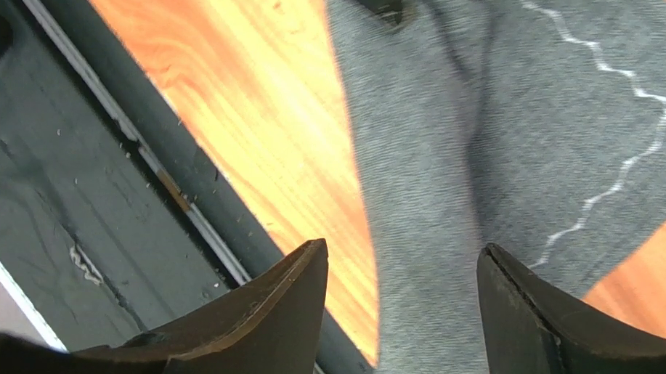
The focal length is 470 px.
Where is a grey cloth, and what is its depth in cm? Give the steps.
Location: (554, 107)
Edge pixels: (334, 45), (594, 283)
Span in pixels = sqrt((594 - 334)^2 + (283 - 45)^2) = 352 px
Actual span ≈ 15.6 cm
Distance = focal length * actual span / span in pixels = 470 * 15.6 / 352 = 20.8 cm
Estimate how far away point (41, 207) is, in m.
0.276
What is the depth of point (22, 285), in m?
0.286
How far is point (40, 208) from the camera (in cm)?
27.6
